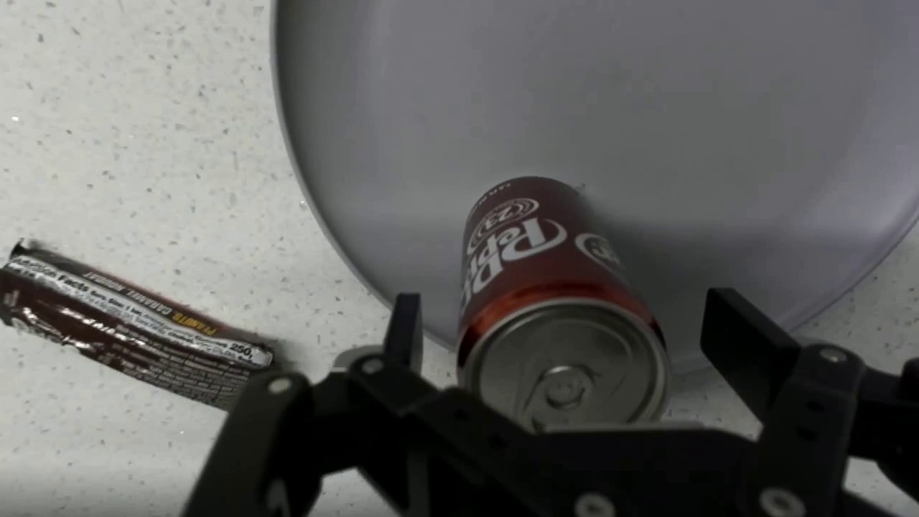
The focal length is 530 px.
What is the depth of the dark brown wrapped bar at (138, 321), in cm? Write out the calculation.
Actual size ~ 3.6 cm
Edge pixels: (118, 371), (151, 292)
Size in the image = sqrt((151 - 118)**2 + (371 - 292)**2) = 86 px
Depth = focal length * actual size / size in the image = 530 * 3.6 / 86 = 22.2 cm
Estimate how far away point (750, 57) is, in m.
0.205
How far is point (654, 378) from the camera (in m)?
0.146
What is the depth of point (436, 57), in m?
0.206
